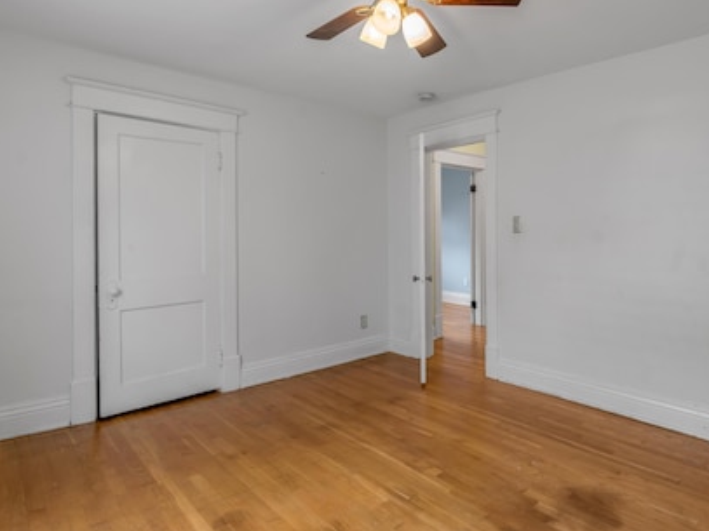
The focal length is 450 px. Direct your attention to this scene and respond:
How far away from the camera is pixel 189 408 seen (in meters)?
3.70

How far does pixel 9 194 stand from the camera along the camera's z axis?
3.24 m

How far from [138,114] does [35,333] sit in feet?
5.33

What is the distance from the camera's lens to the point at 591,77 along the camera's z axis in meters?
3.07

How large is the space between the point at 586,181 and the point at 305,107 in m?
2.61

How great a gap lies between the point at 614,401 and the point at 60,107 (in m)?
4.29

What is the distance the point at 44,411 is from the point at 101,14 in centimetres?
250

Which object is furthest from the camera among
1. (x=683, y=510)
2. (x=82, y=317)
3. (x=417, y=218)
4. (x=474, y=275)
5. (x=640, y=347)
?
(x=474, y=275)

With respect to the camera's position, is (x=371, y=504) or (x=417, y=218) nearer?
(x=371, y=504)

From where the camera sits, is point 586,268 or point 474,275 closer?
point 586,268

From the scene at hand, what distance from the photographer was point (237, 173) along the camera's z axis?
4.02 meters

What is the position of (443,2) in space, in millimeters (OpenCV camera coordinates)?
(391, -1135, 1887)

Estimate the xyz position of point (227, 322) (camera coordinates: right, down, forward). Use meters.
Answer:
(-1.00, 0.47, 4.02)

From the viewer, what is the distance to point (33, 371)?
335cm

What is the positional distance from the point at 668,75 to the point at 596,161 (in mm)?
700

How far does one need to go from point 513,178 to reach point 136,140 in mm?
2881

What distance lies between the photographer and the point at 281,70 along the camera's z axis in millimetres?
3567

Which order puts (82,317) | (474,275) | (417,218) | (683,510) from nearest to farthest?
1. (683,510)
2. (82,317)
3. (417,218)
4. (474,275)

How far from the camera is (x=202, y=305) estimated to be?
3929 millimetres

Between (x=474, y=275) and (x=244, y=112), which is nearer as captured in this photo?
(x=244, y=112)

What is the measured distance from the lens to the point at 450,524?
2007 millimetres

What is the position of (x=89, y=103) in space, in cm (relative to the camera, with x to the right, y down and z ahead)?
(-174, -111, 341)

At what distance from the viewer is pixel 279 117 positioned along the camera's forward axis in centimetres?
421
